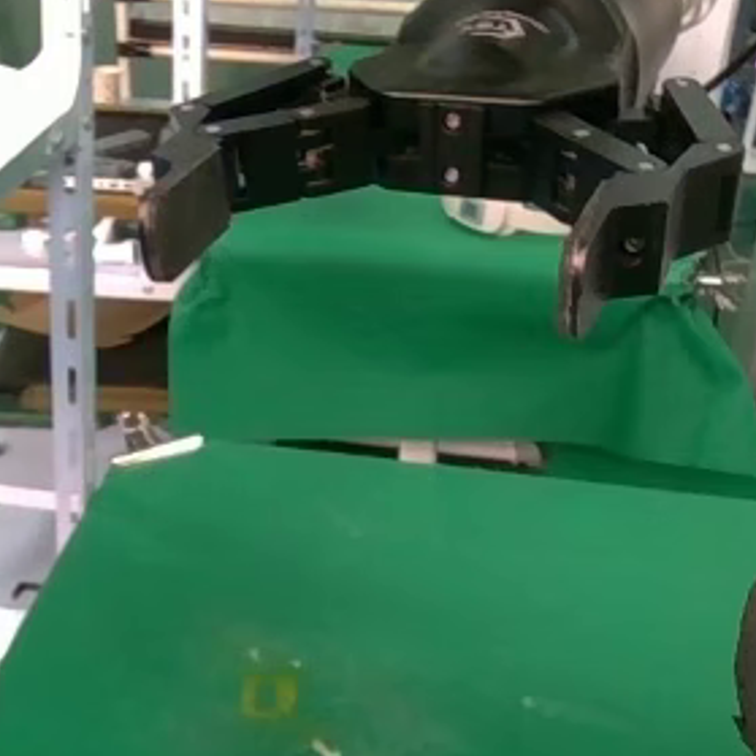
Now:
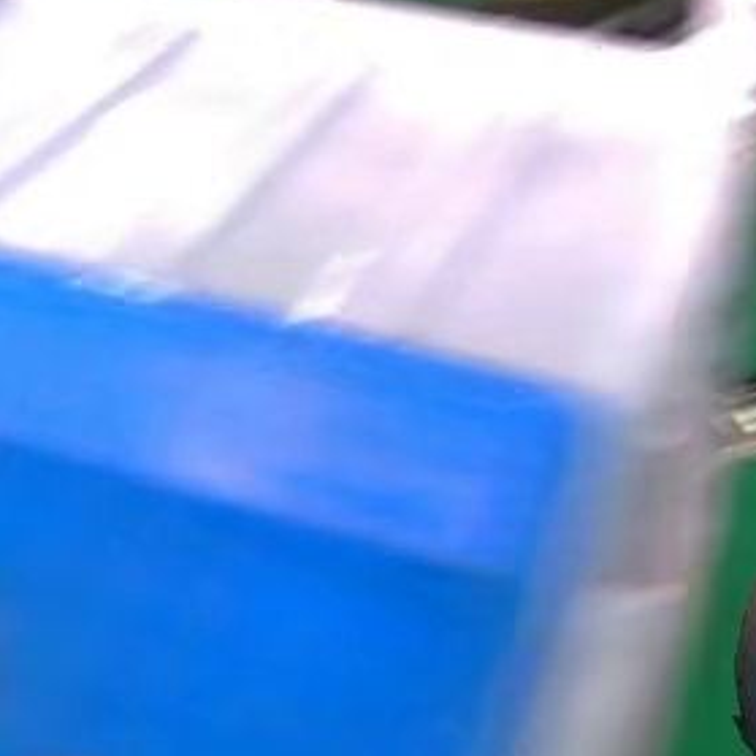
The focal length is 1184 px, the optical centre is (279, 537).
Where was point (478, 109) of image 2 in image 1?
out of view
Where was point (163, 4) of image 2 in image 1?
out of view
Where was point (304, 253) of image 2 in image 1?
out of view
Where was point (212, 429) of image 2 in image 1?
out of view
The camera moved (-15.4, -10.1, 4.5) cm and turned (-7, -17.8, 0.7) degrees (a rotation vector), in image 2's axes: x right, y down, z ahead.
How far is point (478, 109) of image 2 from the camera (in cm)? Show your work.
Match in image 1: out of view, so can't triangulate
Estimated depth ≈ 59.4 cm
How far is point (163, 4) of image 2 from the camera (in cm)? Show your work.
Match in image 1: out of view, so can't triangulate
Estimated depth ≈ 67.8 cm
